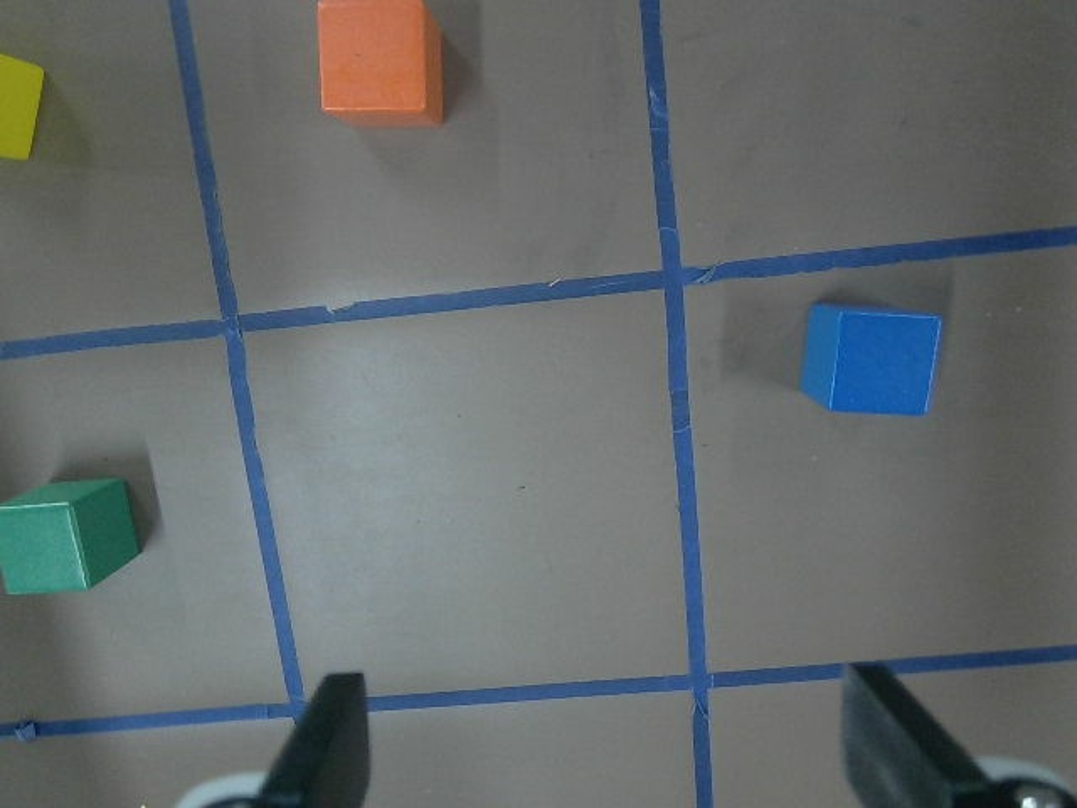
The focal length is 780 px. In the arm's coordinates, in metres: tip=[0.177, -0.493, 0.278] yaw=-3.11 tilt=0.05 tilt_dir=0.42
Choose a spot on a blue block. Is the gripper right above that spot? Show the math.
Blue block: at (869, 357)
Where the gripper would land: (588, 441)
Gap right in the image: about 0.135 m
Gap up in the image: about 0.047 m
Image right, in the arm's axes = (cos(yaw), sin(yaw)) = (cos(-3.11), sin(-3.11)) = (-1.000, -0.032)
Image up, in the arm's axes = (-sin(yaw), cos(yaw)) = (0.032, -1.000)
Move = gap right * image right + gap up * image up = 0.135 * (-1.000, -0.032) + 0.047 * (0.032, -1.000) = (-0.133, -0.051) m
New position = tip + move = (0.177, -0.493) + (-0.133, -0.051) = (0.044, -0.544) m
Length of the move = sqrt((-0.133)^2 + (-0.051)^2) = 0.142 m
Lined up (within 0.02 m)? 0.142 >= 0.02, so no
